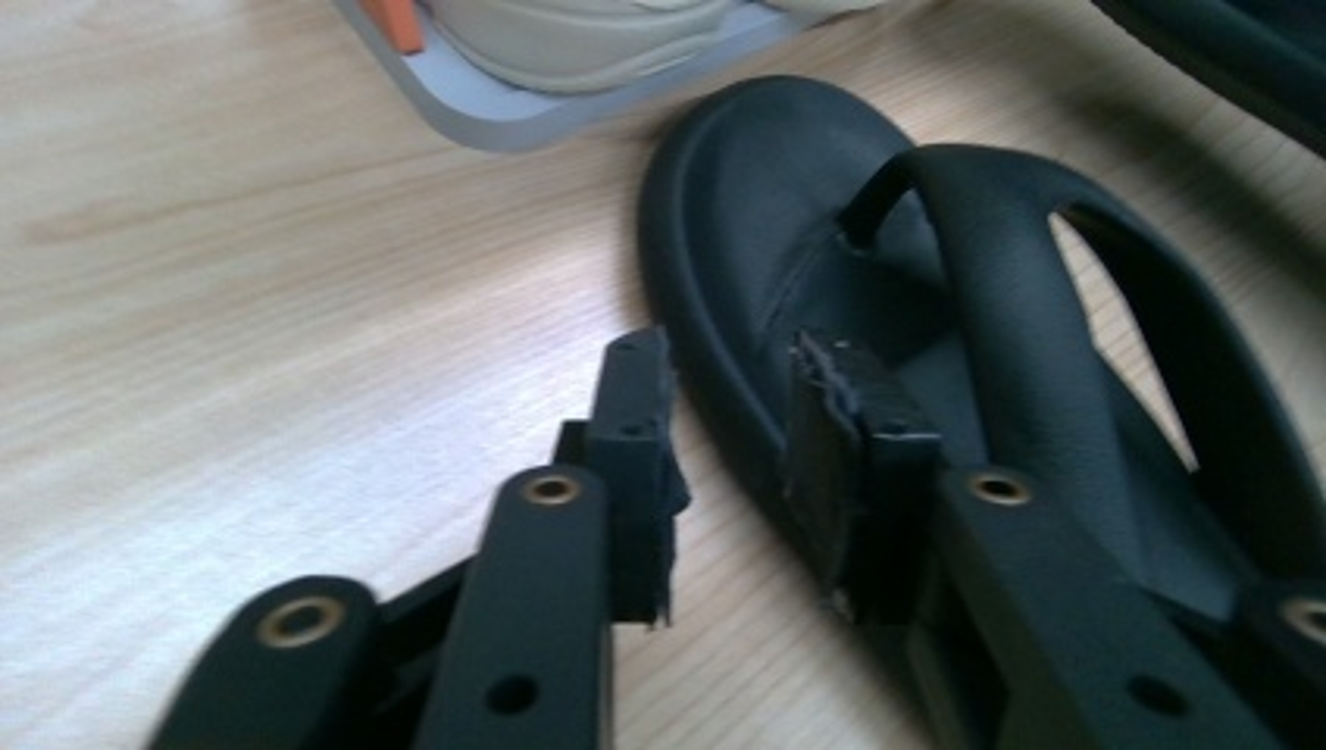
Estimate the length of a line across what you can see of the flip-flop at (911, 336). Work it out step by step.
True size ≈ 14.6 cm
Edge pixels: (656, 308), (1262, 376)
Size in pixels = √((1262 − 656)² + (376 − 308)²) = 610 px
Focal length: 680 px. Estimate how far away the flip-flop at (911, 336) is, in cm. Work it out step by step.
Distance from the camera = focal length × true size / size in pixels = 680 × 14.6 / 610 = 16.3 cm
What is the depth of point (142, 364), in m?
0.142
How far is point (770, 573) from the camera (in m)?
0.163
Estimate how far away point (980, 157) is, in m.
0.159
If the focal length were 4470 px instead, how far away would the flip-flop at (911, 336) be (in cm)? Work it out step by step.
Distance from the camera = focal length × true size / size in pixels = 4470 × 14.6 / 610 = 107.0 cm
